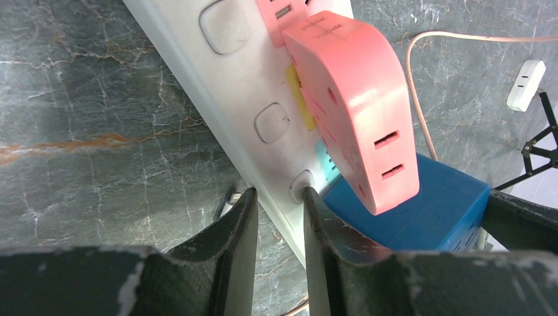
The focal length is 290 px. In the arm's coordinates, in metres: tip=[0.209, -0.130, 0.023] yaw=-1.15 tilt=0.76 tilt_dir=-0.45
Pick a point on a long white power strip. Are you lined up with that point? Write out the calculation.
Long white power strip: pixel (208, 34)
Spot straight below the gripper: (279, 194)
Gap right in the picture ≈ -0.033 m
Gap up in the picture ≈ 0.077 m
Picture right, in the arm's axes = (cos(yaw), sin(yaw)) = (cos(-1.15), sin(-1.15)) = (0.408, -0.913)
Picture up, in the arm's axes = (-sin(yaw), cos(yaw)) = (0.913, 0.408)
Move = gap right · picture right + gap up · picture up = -0.033 · (0.408, -0.913) + 0.077 · (0.913, 0.408) = (0.057, 0.062) m
Goal = tip + move = (0.209, -0.130) + (0.057, 0.062) = (0.266, -0.068) m
Distance to move = √(0.057² + 0.062²) = 0.084 m
Lined up (within 0.02 m)? 0.084 ≥ 0.02, so no
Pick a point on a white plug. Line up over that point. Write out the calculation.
White plug: pixel (528, 80)
Spot straight below the gripper: (279, 194)
Gap right in the picture ≈ 0.418 m
Gap up in the picture ≈ 0.018 m
Picture right, in the arm's axes = (cos(yaw), sin(yaw)) = (cos(-1.15), sin(-1.15)) = (0.408, -0.913)
Picture up, in the arm's axes = (-sin(yaw), cos(yaw)) = (0.913, 0.408)
Move = gap right · picture right + gap up · picture up = 0.418 · (0.408, -0.913) + 0.018 · (0.913, 0.408) = (0.187, -0.374) m
Goal = tip + move = (0.209, -0.130) + (0.187, -0.374) = (0.396, -0.504) m
Distance to move = √(0.187² + (-0.374)²) = 0.418 m
Lined up before the move (within 0.02 m)? 0.418 ≥ 0.02, so no
